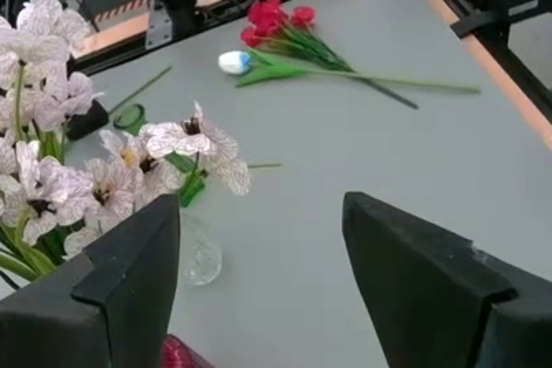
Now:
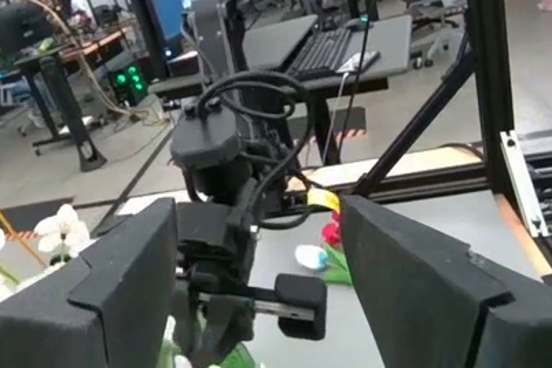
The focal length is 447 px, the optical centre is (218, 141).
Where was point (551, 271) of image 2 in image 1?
[457, 18]
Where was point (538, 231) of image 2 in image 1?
out of view
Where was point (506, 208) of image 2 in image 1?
out of view
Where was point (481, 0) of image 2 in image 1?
out of view
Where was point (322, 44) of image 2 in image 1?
out of view
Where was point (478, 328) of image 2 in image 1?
on the gripper
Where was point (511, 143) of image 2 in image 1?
out of view
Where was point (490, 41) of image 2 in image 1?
out of view
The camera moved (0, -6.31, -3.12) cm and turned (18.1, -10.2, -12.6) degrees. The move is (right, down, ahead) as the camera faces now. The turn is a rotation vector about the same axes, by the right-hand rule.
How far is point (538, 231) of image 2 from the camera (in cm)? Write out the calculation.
Match in image 1: out of view, so can't triangulate
Estimated depth: about 60.4 cm
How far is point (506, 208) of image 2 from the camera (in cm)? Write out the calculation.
Match in image 1: out of view, so can't triangulate
Estimated depth: about 66.2 cm
